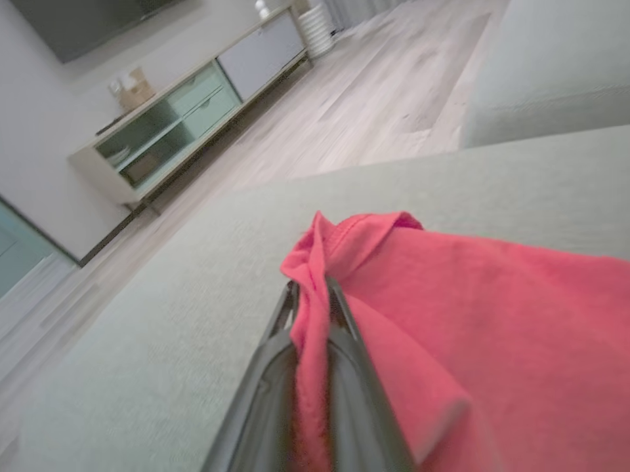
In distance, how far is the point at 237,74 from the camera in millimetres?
2250

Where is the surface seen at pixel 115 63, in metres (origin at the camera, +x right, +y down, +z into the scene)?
(-1.208, -1.049, 1.984)

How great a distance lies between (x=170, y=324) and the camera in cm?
33.7

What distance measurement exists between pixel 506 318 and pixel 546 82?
405 mm

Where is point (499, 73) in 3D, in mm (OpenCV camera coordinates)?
(265, -235, 483)

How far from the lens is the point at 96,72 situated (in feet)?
6.297

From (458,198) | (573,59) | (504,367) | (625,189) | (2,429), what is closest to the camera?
(504,367)

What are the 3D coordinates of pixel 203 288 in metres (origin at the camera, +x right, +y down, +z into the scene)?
(-0.127, 0.059, 0.360)

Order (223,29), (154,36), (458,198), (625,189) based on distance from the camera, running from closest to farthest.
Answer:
1. (625,189)
2. (458,198)
3. (154,36)
4. (223,29)

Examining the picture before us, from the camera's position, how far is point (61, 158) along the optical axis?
1839 millimetres

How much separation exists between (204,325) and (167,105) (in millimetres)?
2008

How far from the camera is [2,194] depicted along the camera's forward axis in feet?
5.524

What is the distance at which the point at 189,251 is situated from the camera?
1.487ft

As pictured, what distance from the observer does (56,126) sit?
180.8cm

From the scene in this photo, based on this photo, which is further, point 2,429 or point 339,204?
point 2,429

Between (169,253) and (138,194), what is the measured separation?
5.342 feet

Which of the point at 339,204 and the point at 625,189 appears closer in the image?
the point at 625,189

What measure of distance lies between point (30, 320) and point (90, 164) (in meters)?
0.942

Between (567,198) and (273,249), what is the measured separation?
0.255 meters

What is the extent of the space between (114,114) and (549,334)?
2427 millimetres

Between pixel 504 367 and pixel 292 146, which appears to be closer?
pixel 504 367

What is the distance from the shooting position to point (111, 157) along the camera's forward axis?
6.106 feet

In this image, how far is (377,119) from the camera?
1453 mm
